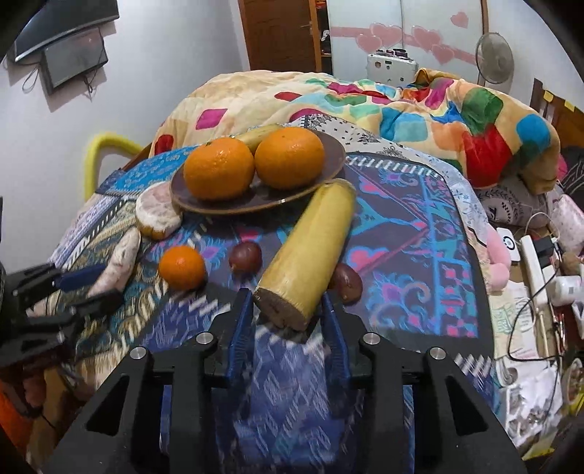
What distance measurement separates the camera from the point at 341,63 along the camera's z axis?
4.684 feet

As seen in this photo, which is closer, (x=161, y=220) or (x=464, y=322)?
(x=464, y=322)

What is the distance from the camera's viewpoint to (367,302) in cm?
13.1

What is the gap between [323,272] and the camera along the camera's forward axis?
0.122 m

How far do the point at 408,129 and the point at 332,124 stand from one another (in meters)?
0.193

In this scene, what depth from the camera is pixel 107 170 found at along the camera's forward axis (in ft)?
3.222

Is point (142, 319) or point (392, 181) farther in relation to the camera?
point (392, 181)

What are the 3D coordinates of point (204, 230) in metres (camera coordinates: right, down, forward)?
(-0.073, -0.010, 0.193)

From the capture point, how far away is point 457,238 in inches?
5.90

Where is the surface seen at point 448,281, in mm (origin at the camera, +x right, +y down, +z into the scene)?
(116, 28, 128)

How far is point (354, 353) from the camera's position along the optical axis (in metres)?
0.071

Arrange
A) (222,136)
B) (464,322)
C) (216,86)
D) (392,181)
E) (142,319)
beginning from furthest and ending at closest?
(216,86) → (222,136) → (392,181) → (142,319) → (464,322)

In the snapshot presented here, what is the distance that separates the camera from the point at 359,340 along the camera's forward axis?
0.075 metres

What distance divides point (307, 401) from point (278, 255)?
0.269 feet

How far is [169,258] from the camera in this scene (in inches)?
5.47

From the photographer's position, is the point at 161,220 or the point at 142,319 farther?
the point at 161,220

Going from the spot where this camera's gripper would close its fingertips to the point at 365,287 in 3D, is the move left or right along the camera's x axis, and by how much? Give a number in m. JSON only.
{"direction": "right", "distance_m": 0.051}

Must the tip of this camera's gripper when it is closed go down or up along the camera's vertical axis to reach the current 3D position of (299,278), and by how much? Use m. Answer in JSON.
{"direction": "up", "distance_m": 0.018}

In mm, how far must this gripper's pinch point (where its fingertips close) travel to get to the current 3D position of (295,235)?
41

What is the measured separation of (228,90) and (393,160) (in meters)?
0.642

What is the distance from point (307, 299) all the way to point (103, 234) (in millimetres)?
270

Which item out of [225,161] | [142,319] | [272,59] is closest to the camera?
[142,319]

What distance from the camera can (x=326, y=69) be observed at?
5.053 feet

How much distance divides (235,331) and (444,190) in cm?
23.6

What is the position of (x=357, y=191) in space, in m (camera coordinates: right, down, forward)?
(0.070, -0.048, 0.206)

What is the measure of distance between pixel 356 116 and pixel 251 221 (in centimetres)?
42.6

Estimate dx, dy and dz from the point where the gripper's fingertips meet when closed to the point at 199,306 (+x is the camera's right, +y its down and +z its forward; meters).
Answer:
(-0.059, 0.007, 0.011)
